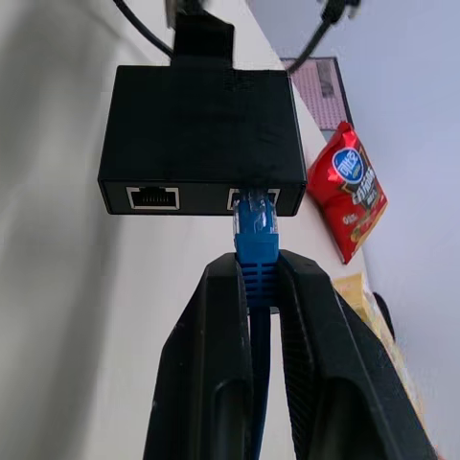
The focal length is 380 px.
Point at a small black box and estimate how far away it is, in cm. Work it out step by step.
Position in the image: (202, 140)
Opposite edges: (105, 139), (300, 141)
Span in the image = sqrt((300 - 105)^2 + (141 - 139)^2) = 195 px
Physical span ≈ 6.1 cm
Distance from the camera = focal length * physical span / span in the image = 380 * 6.1 / 195 = 11.9 cm
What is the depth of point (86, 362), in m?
0.164
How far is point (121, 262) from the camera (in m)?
0.204
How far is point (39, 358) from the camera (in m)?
0.147
